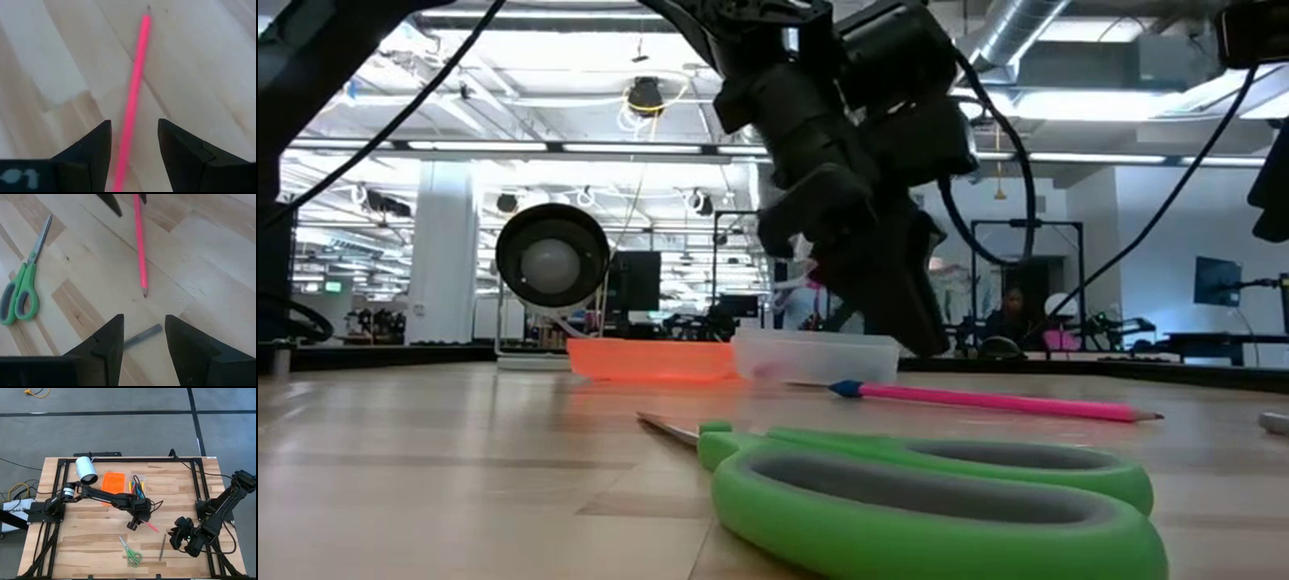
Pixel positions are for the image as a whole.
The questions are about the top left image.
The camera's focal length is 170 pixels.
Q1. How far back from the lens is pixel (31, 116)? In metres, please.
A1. 0.140

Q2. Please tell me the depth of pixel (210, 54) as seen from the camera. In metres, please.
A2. 0.146

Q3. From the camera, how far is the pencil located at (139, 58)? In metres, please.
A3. 0.147

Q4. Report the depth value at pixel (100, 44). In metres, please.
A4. 0.151

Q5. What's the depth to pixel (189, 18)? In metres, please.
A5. 0.153

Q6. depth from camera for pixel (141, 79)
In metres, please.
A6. 0.143

